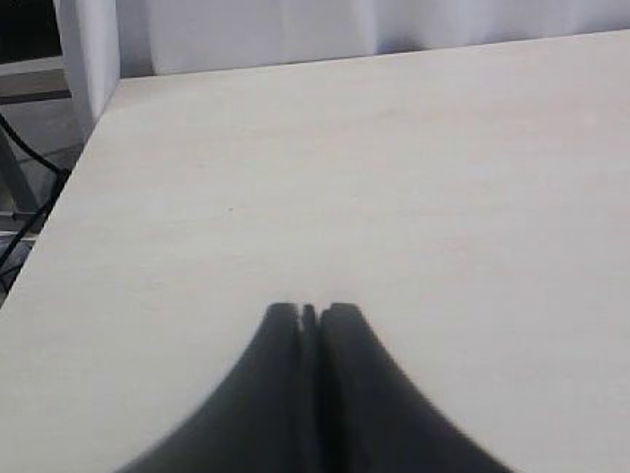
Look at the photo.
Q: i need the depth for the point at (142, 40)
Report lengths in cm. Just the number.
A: 67.8
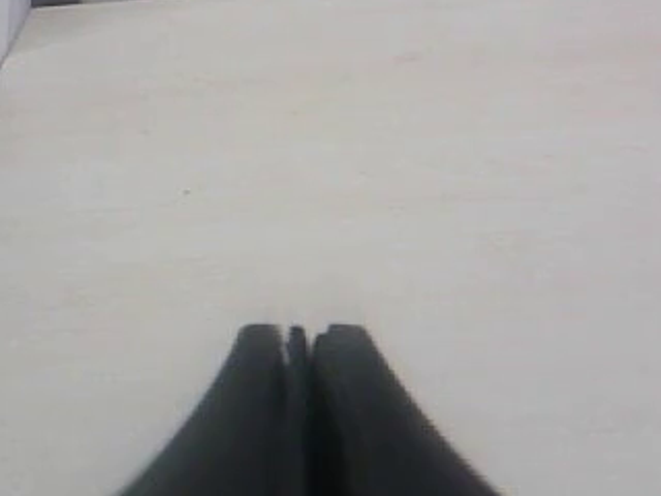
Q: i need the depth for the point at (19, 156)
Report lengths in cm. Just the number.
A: 54.6
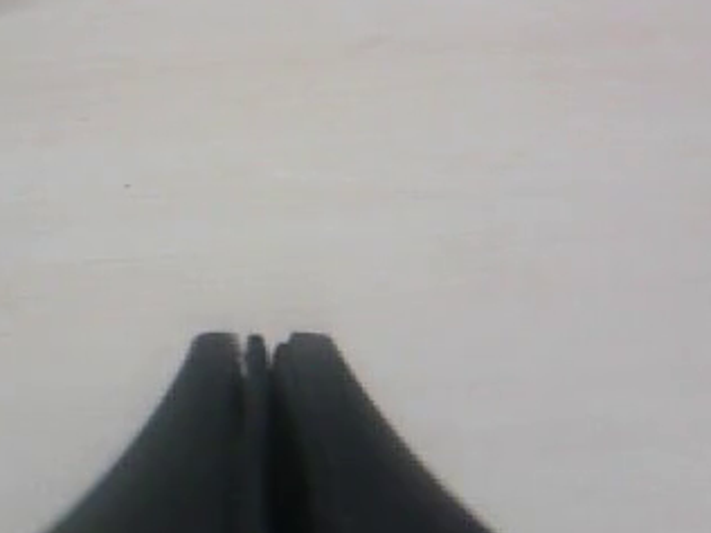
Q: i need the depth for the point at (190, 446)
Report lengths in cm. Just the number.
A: 8.8
